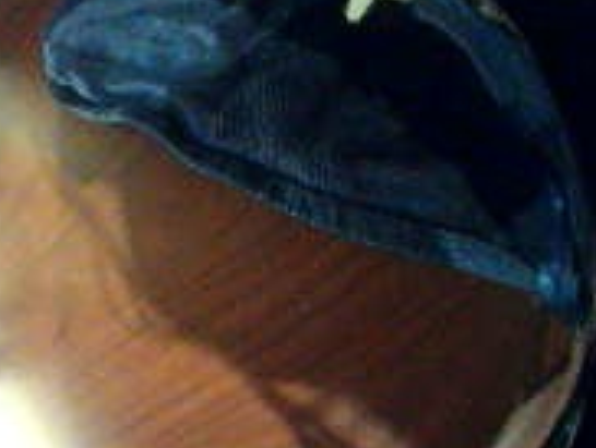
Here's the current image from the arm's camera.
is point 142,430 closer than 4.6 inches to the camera Yes.
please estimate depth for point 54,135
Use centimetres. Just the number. 7
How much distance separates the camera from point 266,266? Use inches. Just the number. 3
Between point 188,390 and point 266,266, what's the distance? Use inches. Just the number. 2
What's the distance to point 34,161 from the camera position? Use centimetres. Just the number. 7
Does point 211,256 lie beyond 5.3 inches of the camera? No.
